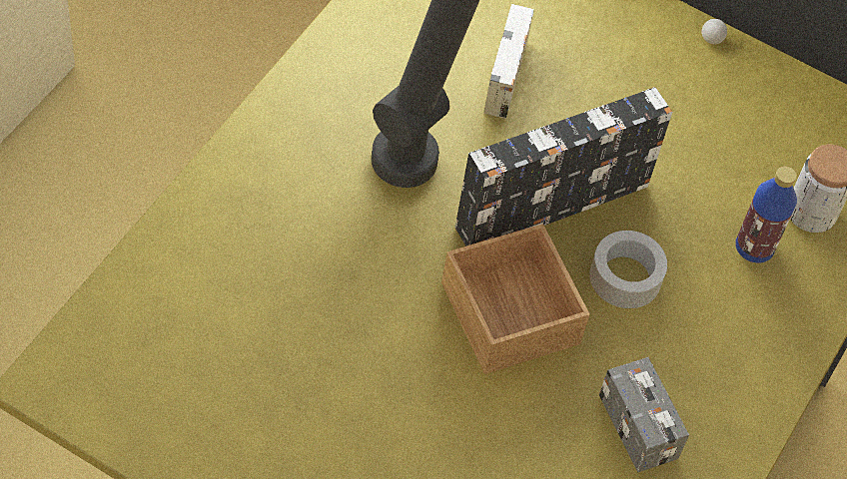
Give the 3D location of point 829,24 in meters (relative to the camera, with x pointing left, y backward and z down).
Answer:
(-0.675, -3.031, -0.358)

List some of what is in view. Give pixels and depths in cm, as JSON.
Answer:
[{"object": "jar", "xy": [821, 189], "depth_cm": 279.5}, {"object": "bin", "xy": [514, 298], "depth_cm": 277.1}]

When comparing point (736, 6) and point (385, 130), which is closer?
point (385, 130)

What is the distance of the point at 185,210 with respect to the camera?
281.2 centimetres

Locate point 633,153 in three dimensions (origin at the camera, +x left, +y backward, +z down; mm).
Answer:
(-323, -2798, -133)

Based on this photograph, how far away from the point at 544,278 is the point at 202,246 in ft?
1.725

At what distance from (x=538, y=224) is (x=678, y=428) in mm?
428

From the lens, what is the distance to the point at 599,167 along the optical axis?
2783 millimetres

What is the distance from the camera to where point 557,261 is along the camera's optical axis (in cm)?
271.6

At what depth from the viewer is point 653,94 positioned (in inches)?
108.83

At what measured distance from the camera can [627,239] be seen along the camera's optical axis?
2796 millimetres

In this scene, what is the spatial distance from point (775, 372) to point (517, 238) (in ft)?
1.437

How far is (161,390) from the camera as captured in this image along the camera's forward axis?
8.646ft

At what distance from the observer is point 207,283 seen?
2.742 meters

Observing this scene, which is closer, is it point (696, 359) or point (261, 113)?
point (696, 359)

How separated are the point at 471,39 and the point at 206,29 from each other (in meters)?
1.247

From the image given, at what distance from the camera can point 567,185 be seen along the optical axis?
2782mm
